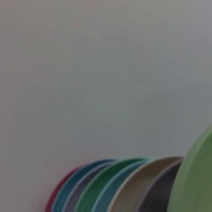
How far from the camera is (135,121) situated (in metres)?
0.447

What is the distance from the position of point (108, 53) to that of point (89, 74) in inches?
2.00

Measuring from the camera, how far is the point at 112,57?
1.518ft

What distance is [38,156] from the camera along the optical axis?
41.1cm

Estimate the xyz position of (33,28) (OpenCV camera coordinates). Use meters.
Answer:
(-0.120, -0.128, 0.441)

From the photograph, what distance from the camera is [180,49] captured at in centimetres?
48.8

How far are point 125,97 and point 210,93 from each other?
0.492 ft

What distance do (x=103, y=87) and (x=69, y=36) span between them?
10.4cm

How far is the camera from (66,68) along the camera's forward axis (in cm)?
44.1

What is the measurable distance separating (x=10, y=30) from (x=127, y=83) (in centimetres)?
21.0

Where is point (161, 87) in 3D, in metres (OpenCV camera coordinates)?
(0.095, -0.032, 0.467)

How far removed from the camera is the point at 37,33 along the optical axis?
0.442m

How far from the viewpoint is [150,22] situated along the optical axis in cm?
48.5

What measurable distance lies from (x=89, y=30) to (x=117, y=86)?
10.7cm

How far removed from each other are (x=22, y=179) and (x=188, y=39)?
1.213ft

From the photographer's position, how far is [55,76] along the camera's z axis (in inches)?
17.12

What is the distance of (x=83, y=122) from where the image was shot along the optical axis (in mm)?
431

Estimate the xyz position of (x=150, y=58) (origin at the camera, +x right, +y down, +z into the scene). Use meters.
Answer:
(0.078, -0.084, 0.475)
